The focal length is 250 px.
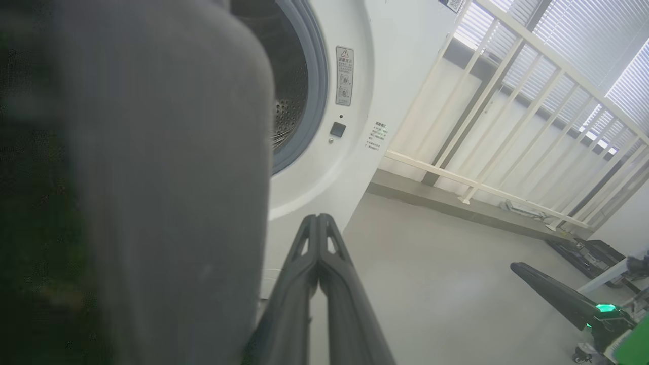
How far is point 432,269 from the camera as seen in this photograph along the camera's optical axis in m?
1.00

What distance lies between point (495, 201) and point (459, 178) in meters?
0.41

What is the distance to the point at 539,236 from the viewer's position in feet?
5.82

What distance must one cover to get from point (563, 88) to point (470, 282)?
4.045 ft

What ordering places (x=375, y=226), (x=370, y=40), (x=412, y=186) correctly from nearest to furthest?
(x=370, y=40)
(x=375, y=226)
(x=412, y=186)

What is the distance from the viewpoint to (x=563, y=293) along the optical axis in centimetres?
27.3

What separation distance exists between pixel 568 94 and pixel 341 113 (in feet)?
5.64

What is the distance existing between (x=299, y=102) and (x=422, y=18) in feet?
0.69

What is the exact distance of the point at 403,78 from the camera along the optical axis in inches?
15.08

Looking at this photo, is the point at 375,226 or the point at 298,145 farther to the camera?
the point at 375,226

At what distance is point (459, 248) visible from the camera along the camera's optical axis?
1244 mm

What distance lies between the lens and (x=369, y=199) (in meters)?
1.34

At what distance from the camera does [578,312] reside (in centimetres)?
26.7

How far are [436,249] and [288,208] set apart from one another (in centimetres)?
93.9

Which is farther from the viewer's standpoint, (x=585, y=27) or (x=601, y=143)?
(x=601, y=143)

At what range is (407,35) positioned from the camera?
35.2cm

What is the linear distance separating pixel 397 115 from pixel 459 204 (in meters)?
1.45

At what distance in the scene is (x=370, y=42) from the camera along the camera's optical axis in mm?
353

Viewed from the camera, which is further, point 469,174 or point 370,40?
point 469,174

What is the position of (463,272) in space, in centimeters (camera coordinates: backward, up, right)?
(-106.6, -41.1, 60.3)

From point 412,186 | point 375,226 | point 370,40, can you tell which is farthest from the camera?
point 412,186

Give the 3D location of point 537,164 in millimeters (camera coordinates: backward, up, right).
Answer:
(-1605, 84, 1408)

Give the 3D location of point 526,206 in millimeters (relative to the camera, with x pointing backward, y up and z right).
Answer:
(-1774, -209, 1466)
